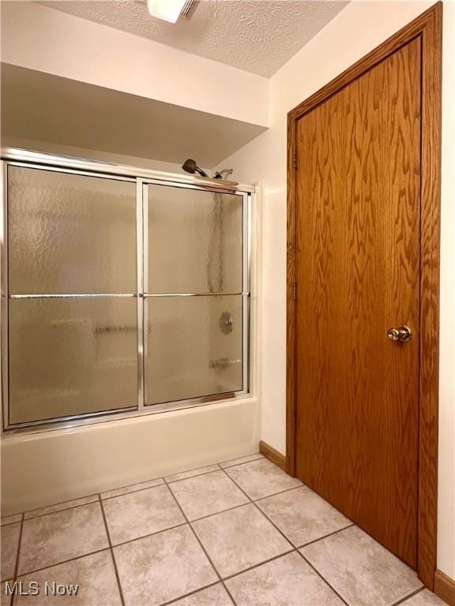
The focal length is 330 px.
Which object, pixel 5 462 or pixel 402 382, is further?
pixel 5 462

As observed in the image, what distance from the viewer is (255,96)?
2098mm

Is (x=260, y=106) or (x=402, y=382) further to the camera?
(x=260, y=106)

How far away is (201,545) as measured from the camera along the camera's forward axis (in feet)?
4.67

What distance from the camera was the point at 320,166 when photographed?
1723 mm

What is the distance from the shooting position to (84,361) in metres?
1.82

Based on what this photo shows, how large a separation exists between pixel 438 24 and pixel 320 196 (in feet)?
2.46

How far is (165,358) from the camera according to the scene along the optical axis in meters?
2.04

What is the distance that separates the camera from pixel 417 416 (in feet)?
4.19

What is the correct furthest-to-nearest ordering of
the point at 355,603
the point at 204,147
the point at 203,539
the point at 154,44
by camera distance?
the point at 204,147
the point at 154,44
the point at 203,539
the point at 355,603

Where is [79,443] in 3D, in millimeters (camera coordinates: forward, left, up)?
(1756, 782, -740)

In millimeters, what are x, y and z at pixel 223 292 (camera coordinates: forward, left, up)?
(2207, 29, 71)

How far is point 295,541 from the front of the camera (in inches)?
57.0

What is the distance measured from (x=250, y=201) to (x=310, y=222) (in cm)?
59

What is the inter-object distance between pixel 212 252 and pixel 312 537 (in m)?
1.61

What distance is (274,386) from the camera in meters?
2.12

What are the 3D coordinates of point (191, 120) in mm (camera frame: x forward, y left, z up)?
(2072, 224, 1139)

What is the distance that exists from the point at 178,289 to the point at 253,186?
0.87m

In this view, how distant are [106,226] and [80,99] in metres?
0.71

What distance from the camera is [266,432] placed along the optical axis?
221 centimetres

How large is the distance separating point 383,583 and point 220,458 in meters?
1.08

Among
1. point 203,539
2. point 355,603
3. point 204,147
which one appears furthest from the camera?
point 204,147
